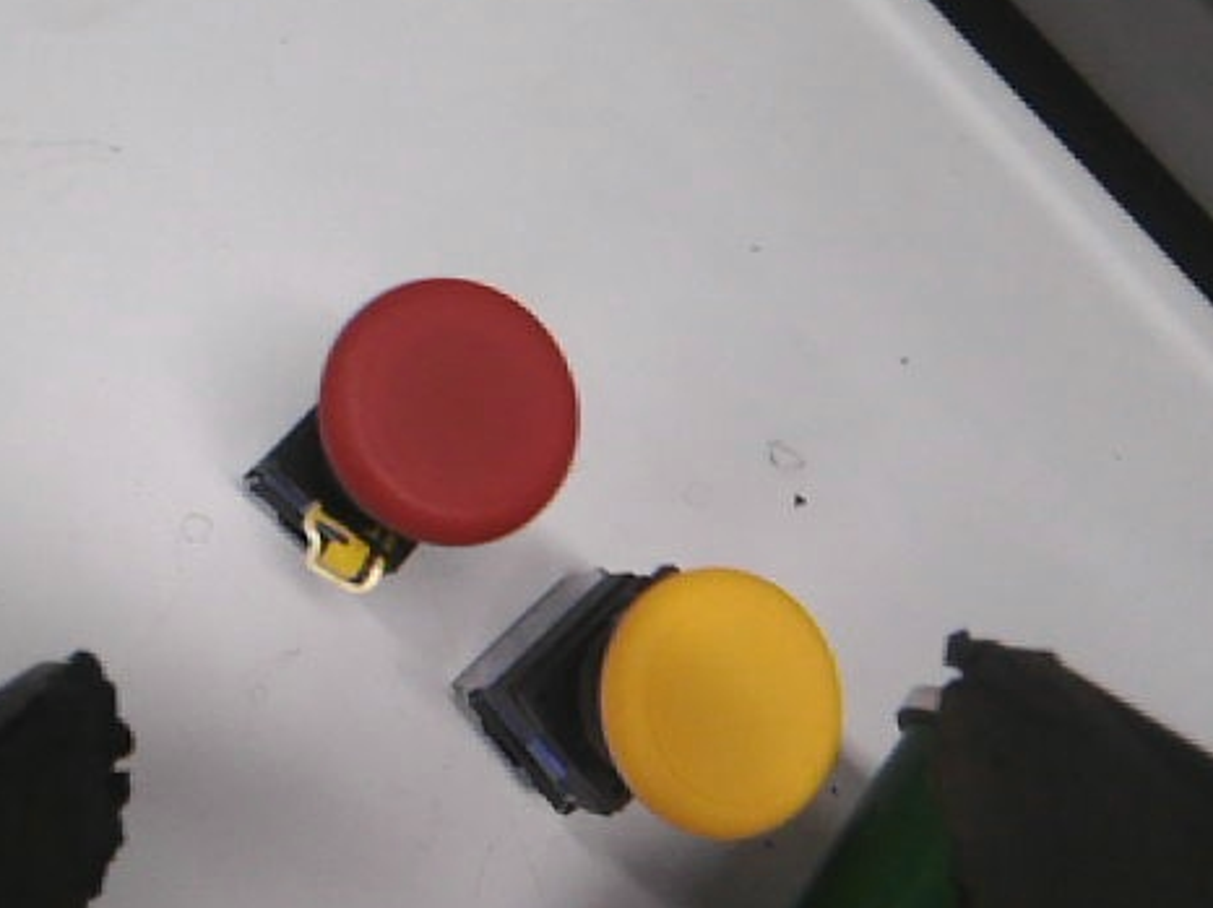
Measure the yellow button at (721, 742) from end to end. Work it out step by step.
Physical span: about 3.8 cm
Edges: (721, 571), (721, 836)
Span in pixels = 836 - 571 = 265 px
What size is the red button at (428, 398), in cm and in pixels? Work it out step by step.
Physical span: about 3.7 cm
Edges: (340, 339), (559, 485)
Span in pixels = sqrt((559 - 340)^2 + (485 - 339)^2) = 263 px
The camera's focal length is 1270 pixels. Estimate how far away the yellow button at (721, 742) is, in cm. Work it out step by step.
Distance from the camera = focal length * physical span / span in pixels = 1270 * 3.8 / 265 = 18.2 cm
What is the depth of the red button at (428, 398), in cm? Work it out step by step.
Distance from the camera = focal length * physical span / span in pixels = 1270 * 3.7 / 263 = 17.9 cm
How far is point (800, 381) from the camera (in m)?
0.288
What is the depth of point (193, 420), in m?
0.242
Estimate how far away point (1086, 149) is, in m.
0.329
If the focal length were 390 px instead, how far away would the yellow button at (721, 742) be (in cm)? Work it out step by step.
Distance from the camera = focal length * physical span / span in pixels = 390 * 3.8 / 265 = 5.6 cm
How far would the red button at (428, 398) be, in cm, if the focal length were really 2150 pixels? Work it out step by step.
Distance from the camera = focal length * physical span / span in pixels = 2150 * 3.7 / 263 = 30.2 cm
